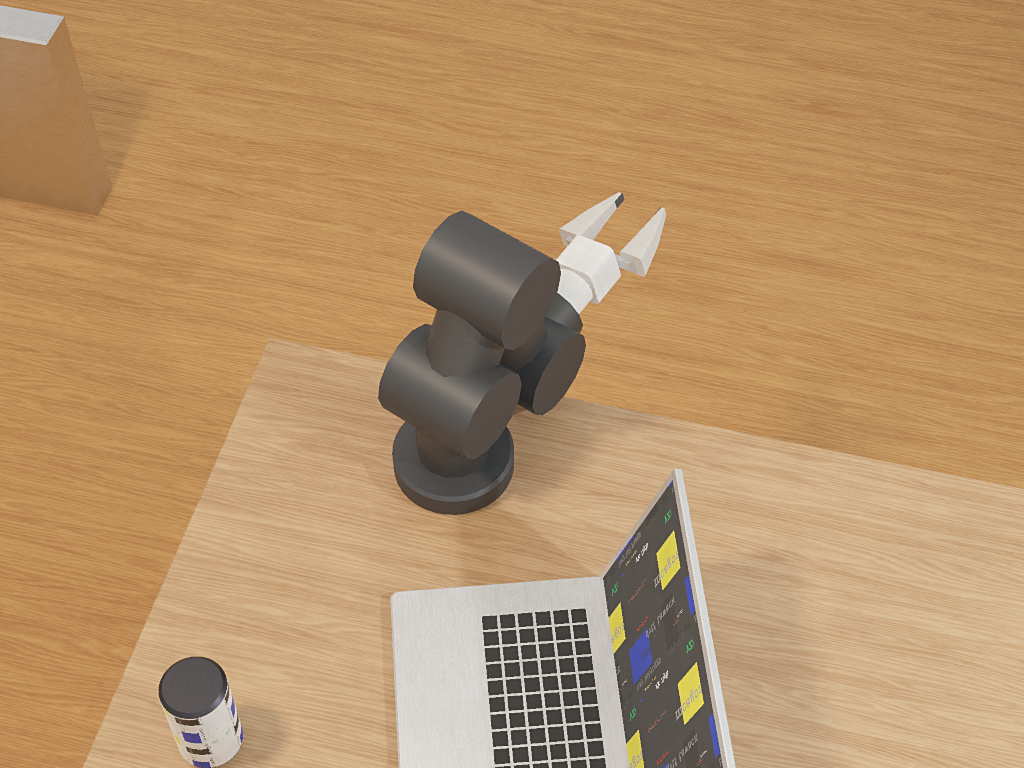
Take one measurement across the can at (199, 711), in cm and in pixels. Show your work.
Real size ≈ 6.3 cm
Edges: (169, 722), (233, 701)
Size in pixels = √((233 − 169)² + (722 − 701)²) = 67 px
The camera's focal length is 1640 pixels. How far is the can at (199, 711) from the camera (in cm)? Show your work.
Distance = focal length × real size ÷ size in pixels = 1640 × 6.3 ÷ 67 = 154.2 cm
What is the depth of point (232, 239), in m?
2.898
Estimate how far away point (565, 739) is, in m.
1.656
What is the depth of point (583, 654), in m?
1.713
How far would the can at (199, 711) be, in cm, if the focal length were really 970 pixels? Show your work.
Distance = focal length × real size ÷ size in pixels = 970 × 6.3 ÷ 67 = 91.2 cm
